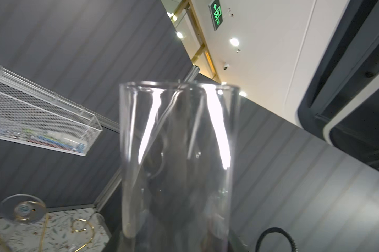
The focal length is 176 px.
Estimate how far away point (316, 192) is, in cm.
64.6
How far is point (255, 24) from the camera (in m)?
2.036
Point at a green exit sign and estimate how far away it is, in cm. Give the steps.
Position in the image: (216, 13)
Edge pixels: (213, 0), (218, 27)
Span in the image = √((218 − 213)² + (27 − 0)²) = 27 px
Physical span ≈ 29.5 cm
Distance = focal length × physical span / span in the image = 176 × 29.5 / 27 = 192.3 cm
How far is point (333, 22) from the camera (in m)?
1.476
